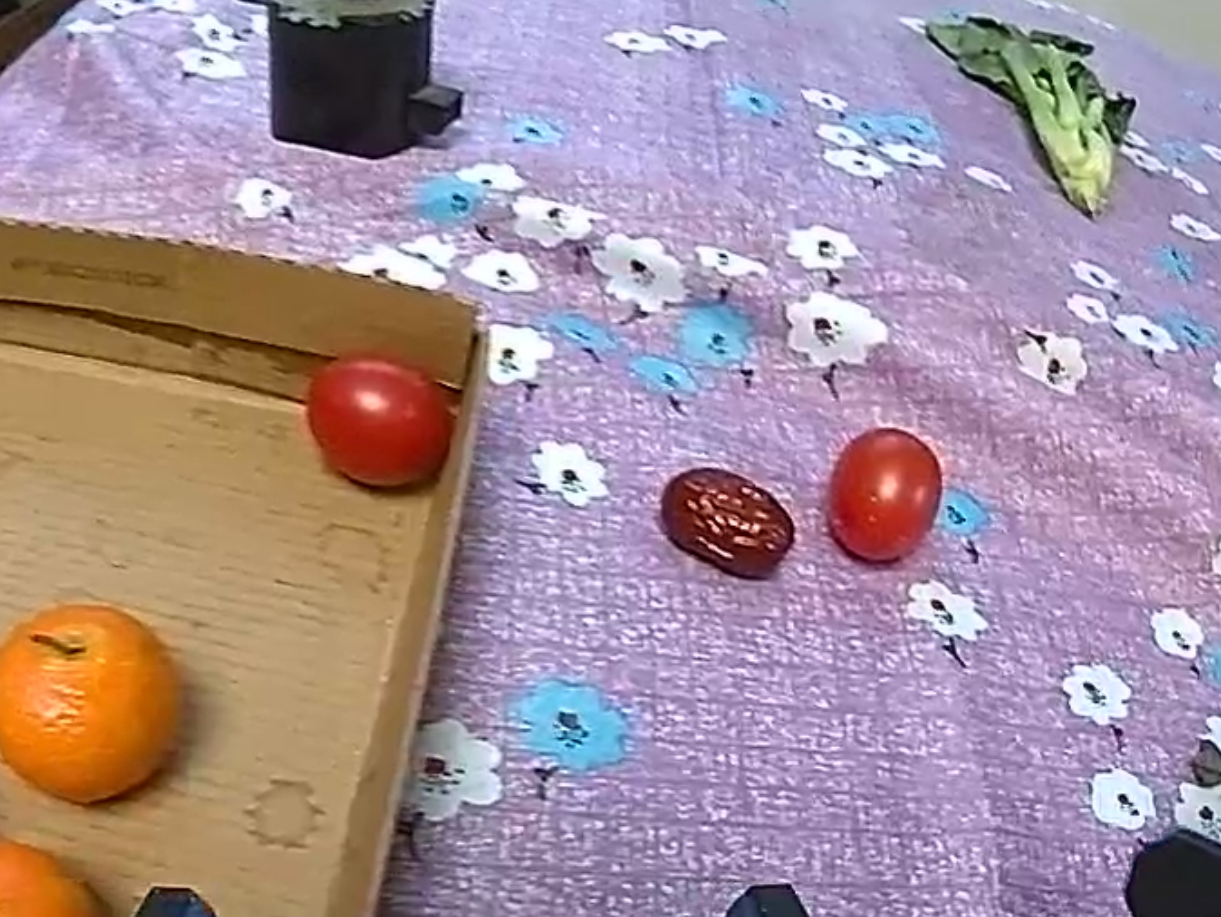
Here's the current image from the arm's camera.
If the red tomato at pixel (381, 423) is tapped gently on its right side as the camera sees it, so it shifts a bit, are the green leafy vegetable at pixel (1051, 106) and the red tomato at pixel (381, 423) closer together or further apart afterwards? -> further apart
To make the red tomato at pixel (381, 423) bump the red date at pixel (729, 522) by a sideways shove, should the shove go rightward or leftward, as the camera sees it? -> rightward
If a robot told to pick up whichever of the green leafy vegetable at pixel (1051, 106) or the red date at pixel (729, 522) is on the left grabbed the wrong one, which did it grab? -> the green leafy vegetable
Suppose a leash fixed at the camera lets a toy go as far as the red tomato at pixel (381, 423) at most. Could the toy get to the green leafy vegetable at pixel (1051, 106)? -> no
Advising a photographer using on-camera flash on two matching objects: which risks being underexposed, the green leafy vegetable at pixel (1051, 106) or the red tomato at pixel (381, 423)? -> the green leafy vegetable
